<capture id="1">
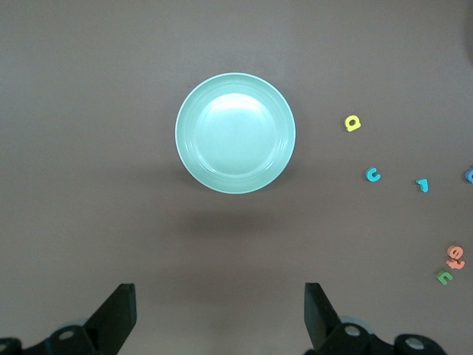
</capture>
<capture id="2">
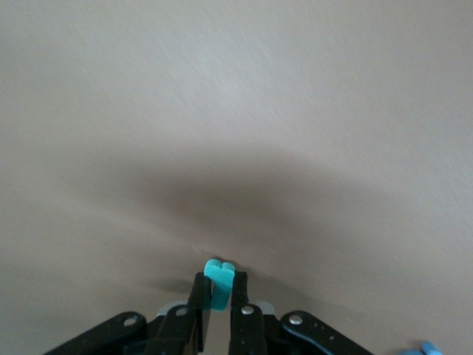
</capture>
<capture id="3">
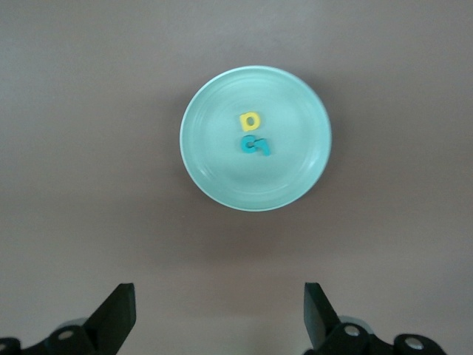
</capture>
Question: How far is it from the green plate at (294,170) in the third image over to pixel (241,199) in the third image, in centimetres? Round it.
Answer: 9cm

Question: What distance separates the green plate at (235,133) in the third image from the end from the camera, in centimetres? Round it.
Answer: 49cm

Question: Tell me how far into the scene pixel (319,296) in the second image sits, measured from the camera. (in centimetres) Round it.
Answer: 17cm

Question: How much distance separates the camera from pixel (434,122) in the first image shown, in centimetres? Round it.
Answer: 50cm

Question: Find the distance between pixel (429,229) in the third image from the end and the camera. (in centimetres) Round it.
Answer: 55cm

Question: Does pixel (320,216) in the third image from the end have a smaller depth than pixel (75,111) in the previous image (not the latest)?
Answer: No

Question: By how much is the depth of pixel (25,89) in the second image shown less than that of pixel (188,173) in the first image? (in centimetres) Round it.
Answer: 36cm

